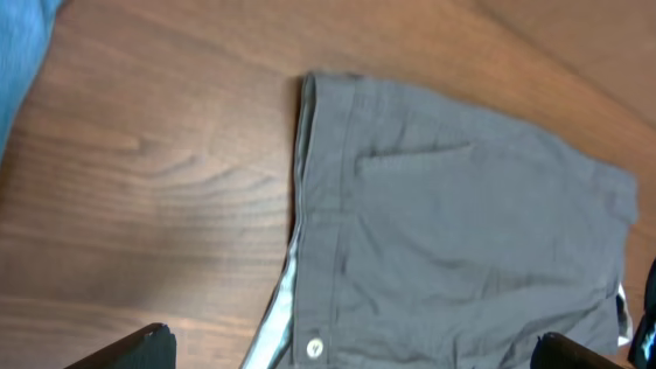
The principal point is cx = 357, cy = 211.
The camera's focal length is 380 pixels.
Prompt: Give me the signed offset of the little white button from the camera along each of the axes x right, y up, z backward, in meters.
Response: (-0.037, -0.120, -0.329)

